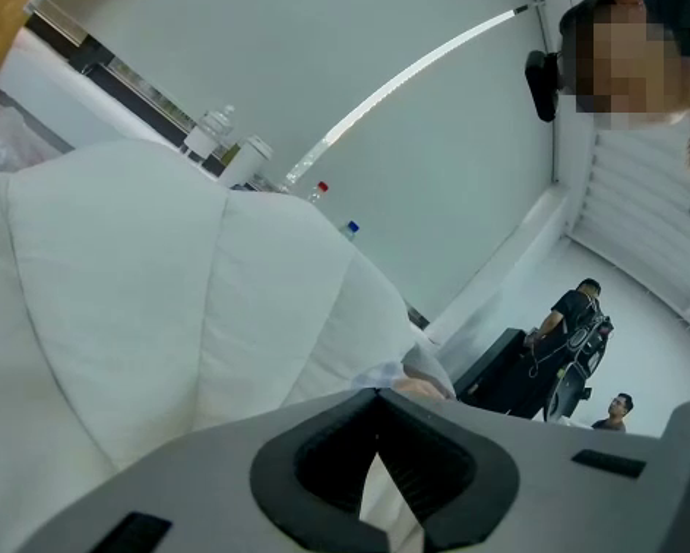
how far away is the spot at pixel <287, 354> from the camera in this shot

Depth: 14.7 inches.

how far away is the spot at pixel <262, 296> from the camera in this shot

Depth: 13.5 inches.

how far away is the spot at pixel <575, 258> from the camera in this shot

Depth: 91.7 inches.

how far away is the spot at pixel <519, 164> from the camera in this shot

Depth: 60.2 inches.

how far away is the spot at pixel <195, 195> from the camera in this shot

Depth: 11.1 inches.

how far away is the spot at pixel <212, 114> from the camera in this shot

Depth: 21.8 inches.

